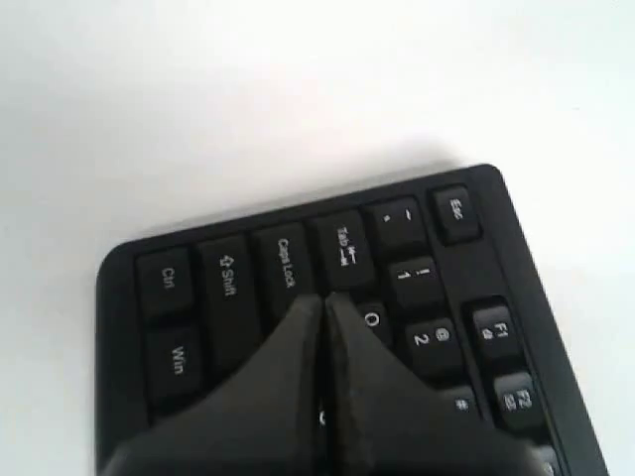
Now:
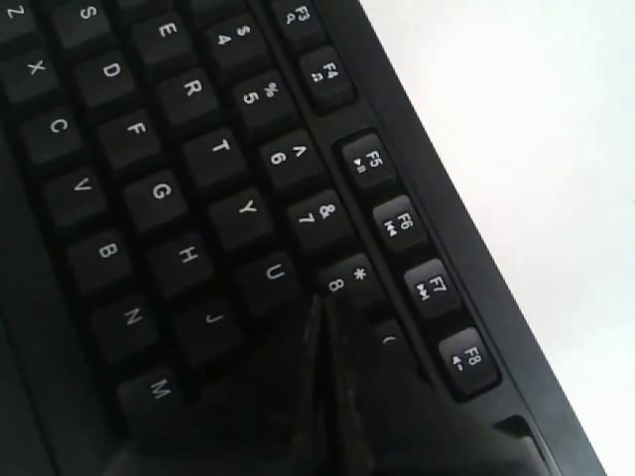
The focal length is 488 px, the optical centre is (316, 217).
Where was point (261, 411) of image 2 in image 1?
on the gripper
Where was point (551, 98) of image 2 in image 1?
out of view
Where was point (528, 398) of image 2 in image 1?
out of view
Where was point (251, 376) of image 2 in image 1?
on the gripper
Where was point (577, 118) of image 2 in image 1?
out of view
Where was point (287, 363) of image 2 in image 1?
on the gripper
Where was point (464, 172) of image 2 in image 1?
out of view
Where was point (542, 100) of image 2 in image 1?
out of view
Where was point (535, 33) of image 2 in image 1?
out of view
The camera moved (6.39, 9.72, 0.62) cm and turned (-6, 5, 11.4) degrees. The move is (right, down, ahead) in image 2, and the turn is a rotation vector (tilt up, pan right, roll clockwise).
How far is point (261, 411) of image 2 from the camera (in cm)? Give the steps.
Match in image 1: it moves with the camera, so can't triangulate
Depth by eye ≈ 6.5 cm
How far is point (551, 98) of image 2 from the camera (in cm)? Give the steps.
Match in image 1: out of view, so can't triangulate
Depth by eye ≈ 15.4 cm
